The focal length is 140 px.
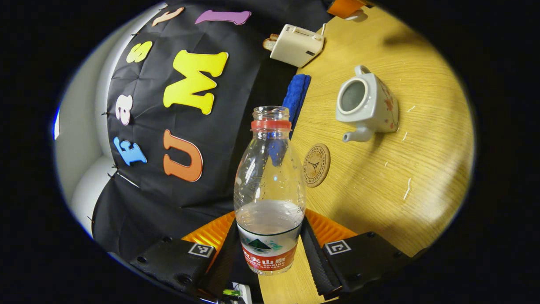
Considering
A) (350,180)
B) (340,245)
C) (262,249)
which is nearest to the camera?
(340,245)

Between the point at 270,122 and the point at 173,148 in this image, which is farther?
the point at 173,148

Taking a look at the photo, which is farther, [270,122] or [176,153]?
[176,153]

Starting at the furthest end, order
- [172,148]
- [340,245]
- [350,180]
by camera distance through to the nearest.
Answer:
[172,148]
[350,180]
[340,245]

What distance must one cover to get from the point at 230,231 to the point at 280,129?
10.3 cm

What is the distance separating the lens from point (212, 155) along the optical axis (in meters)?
0.649

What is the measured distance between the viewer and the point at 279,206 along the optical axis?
9.5 centimetres

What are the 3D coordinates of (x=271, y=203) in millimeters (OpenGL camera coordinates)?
(1, -42, -94)

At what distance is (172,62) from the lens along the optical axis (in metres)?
0.427

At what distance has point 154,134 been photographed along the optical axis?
0.589m

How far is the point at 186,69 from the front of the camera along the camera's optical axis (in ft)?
1.503

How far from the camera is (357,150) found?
16.6 cm

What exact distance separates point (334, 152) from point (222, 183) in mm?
643

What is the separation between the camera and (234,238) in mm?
95

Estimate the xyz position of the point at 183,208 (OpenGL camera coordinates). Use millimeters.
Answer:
(-575, -428, -733)

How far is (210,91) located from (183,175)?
0.542m

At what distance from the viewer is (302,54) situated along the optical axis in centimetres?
34.6

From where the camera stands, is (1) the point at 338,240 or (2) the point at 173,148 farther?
(2) the point at 173,148

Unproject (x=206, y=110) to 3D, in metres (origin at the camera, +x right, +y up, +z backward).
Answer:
(-0.289, 0.211, -0.563)

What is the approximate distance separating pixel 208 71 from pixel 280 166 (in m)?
0.633

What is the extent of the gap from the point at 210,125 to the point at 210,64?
1.093 ft

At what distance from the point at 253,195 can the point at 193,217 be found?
35.40 inches

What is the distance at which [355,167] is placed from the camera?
162 millimetres
